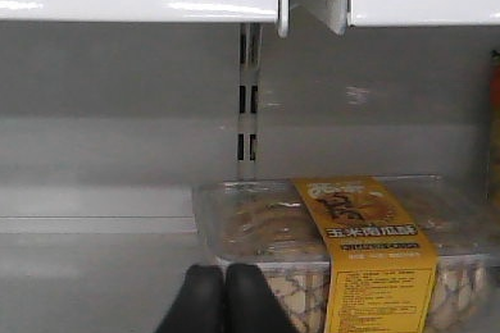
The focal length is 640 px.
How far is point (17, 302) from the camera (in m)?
0.538
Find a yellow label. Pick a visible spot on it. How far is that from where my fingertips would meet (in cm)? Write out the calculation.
Where the fingertips would meet: at (222, 311), depth ≈ 12.0 cm
Yellow label: at (383, 259), depth ≈ 42.8 cm
Forward = object depth − fingertip depth = 42.8 − 12.0 = 30.8 cm
Right of the fingertips ≈ 10.8 cm
Down from the fingertips ≈ 4.1 cm
Distance = √(forward² + right² + down²) = √(30.8² + 10.8² + 4.1²) = 32.9 cm
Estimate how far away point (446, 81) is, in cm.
60.5
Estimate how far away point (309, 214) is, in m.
0.491
